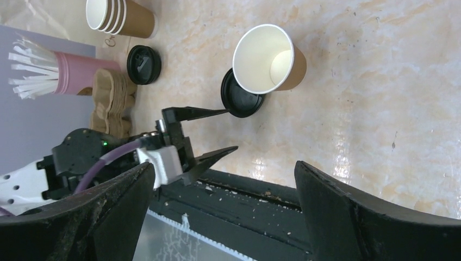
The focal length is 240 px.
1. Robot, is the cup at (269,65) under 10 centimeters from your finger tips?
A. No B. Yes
A.
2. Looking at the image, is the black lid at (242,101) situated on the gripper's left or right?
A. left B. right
B.
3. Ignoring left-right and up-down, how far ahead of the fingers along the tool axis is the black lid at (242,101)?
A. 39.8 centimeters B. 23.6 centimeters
B.
